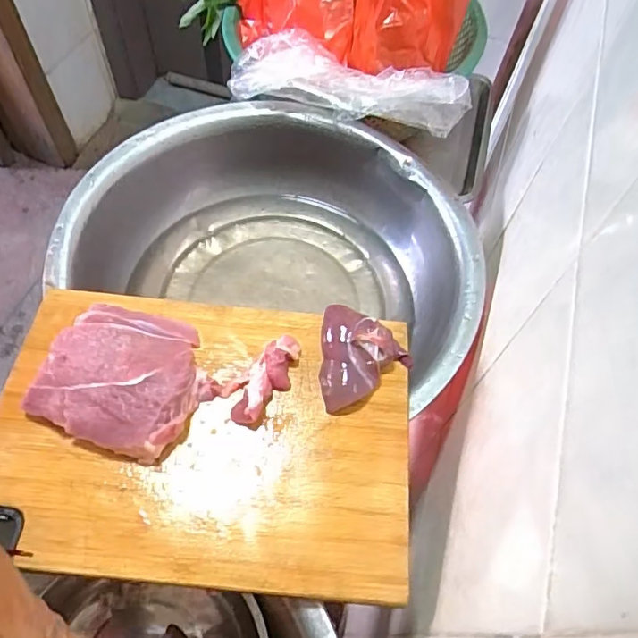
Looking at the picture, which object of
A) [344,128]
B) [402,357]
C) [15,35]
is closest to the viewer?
[402,357]

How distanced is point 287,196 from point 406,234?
169 millimetres

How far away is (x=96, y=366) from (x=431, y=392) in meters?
0.277

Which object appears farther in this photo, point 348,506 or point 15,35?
point 15,35

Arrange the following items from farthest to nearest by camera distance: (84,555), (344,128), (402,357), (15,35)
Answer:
1. (15,35)
2. (344,128)
3. (402,357)
4. (84,555)

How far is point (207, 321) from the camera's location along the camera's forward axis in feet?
1.530

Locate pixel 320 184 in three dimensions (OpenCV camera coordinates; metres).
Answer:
(0.002, -0.177, 0.690)

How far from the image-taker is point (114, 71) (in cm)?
170.0

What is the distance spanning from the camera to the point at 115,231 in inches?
24.94

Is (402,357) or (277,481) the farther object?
(402,357)

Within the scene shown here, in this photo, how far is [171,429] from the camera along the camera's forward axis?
1.301 ft

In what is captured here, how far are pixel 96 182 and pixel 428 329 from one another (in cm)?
39.5

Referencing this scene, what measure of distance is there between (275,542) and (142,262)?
1.285ft

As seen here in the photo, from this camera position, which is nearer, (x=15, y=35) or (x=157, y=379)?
(x=157, y=379)

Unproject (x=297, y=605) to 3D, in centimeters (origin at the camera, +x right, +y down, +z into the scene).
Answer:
(-1.6, 20.4, 37.3)

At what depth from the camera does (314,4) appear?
66.6 cm

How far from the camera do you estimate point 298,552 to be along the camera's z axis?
37.3cm

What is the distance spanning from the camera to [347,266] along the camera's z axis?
670 millimetres

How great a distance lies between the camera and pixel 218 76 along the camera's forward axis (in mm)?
1567

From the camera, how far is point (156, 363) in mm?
403

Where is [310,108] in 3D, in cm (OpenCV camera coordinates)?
(-1.0, -25.6, 63.8)

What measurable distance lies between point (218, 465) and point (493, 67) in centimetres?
96.9

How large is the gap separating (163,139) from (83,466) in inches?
15.33
